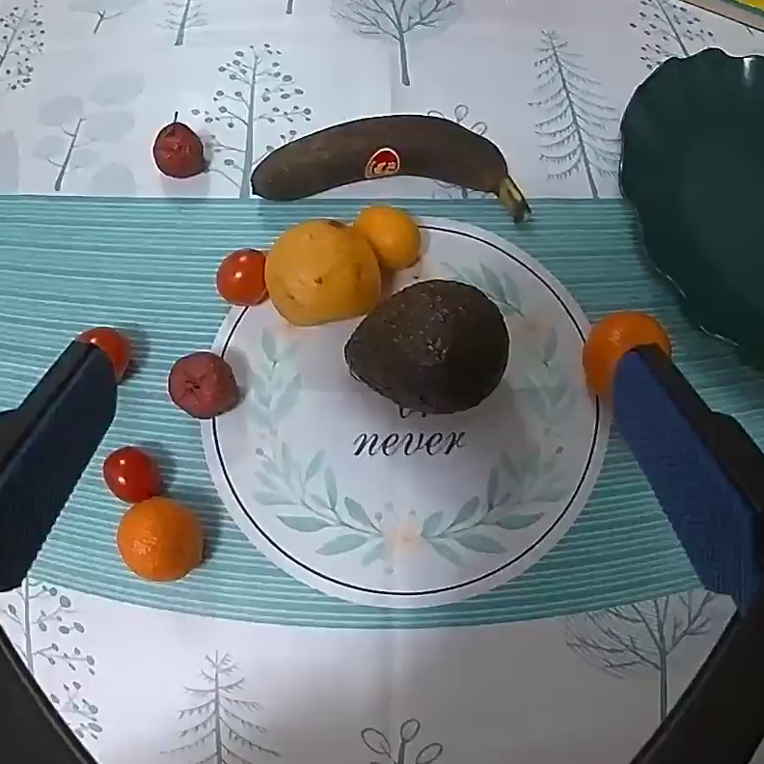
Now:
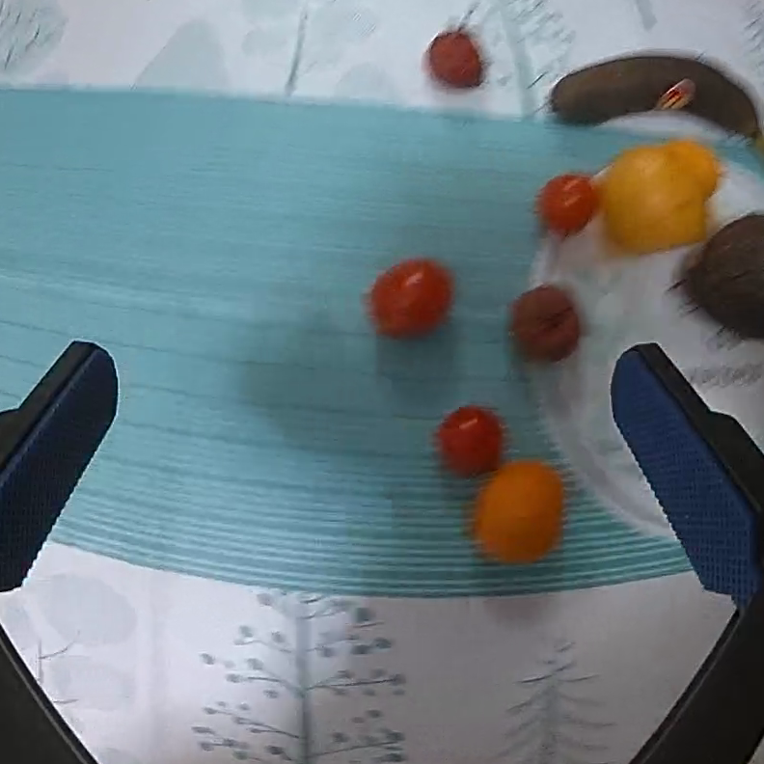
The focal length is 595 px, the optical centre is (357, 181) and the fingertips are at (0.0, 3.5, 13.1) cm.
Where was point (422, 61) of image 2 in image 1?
[153, 154]
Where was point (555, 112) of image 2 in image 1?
[257, 190]
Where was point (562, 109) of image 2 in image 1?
[262, 187]
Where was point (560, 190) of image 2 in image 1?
[233, 266]
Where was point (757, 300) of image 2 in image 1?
[398, 370]
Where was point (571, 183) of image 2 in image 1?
[241, 259]
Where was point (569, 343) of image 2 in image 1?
[219, 404]
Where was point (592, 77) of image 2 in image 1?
[290, 154]
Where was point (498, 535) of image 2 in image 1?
[127, 552]
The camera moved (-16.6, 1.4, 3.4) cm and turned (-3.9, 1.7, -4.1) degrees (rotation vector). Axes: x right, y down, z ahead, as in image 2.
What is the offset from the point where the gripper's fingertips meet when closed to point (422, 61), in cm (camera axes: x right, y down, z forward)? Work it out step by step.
In image 1: (153, 154)
Lens distortion: small
Without the rotation = (153, 154) rotated by (3.9, -1.7, 4.1) degrees = (136, 97)
Shift in x = 136 - 422 = -286 px
Pixels from centre = 136 - 357 = -221 px
Depth = (focal length * move right - pixels from centre * move ahead) / shift = (595 * (-16.6) - (-221) * 3.4) / (-286) = (-9877 - (-751.4)) / (-286) = -9125.6 / (-286) = 31.9 cm
Right of the camera ≈ 3.6 cm
Down from the camera ≈ -6.6 cm
From the fingertips = (right, down, depth) - fingertips = (3.6, -6.6, 31.9) - (0.0, 3.5, 13.1) = (3.6, -10.1, 18.8) cm
If I closed now, would that point be between the fingertips? no
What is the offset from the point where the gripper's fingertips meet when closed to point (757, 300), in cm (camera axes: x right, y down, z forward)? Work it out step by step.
In image 1: (398, 370)
Lens distortion: too large to triangulate
Depth ≈ 21.0 cm
Right of the camera ≈ 17.2 cm
Down from the camera ≈ 5.1 cm
From the fingertips = (right, down, depth) - fingertips = (17.2, 5.1, 21.0) - (0.0, 3.5, 13.1) = (17.2, 1.6, 7.9) cm
If I closed now, would that point be between the fingertips? no
